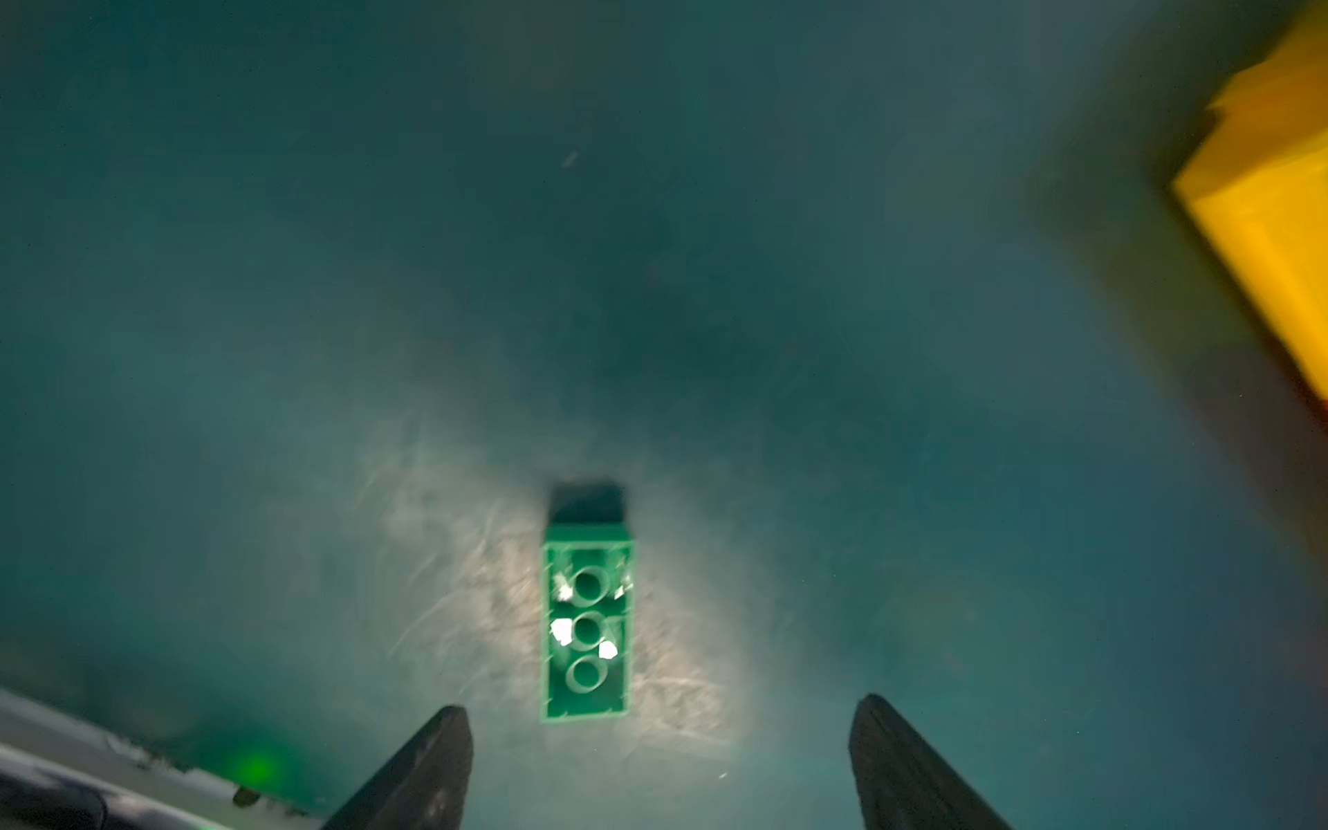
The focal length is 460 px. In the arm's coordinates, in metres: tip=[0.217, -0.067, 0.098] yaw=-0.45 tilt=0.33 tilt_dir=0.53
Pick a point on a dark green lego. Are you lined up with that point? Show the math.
Dark green lego: at (588, 551)
Where the gripper would land: (614, 556)
Error right in the picture ≈ -0.010 m
Error up in the picture ≈ 0.002 m
Picture right, in the arm's axes = (cos(yaw), sin(yaw)) = (cos(-0.45), sin(-0.45)) = (0.900, -0.435)
Picture up, in the arm's axes = (-sin(yaw), cos(yaw)) = (0.435, 0.900)
Move = error right * picture right + error up * picture up = -0.010 * (0.900, -0.435) + 0.002 * (0.435, 0.900) = (-0.008, 0.006) m
Target = tip + move = (0.217, -0.067) + (-0.008, 0.006) = (0.209, -0.061) m
Distance to move = sqrt((-0.008)^2 + 0.006^2) = 0.010 m
Lined up (within 0.02 m)? 0.010 < 0.02, so yes
